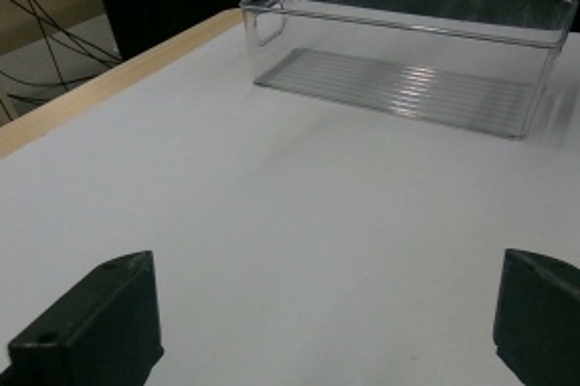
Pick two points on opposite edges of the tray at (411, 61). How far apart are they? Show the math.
Actual span ≈ 24.7 cm
Edge pixels: (253, 69), (548, 69)
Apparent span = 548 - 253 = 295 px
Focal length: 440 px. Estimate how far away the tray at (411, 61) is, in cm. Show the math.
Distance from the camera = focal length * actual span / apparent span = 440 * 24.7 / 295 = 36.8 cm
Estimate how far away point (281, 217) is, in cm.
28.8
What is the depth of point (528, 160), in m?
0.314
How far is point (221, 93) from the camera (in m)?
0.424
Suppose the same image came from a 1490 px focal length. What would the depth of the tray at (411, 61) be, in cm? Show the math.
Distance from the camera = focal length * actual span / apparent span = 1490 * 24.7 / 295 = 124.8 cm
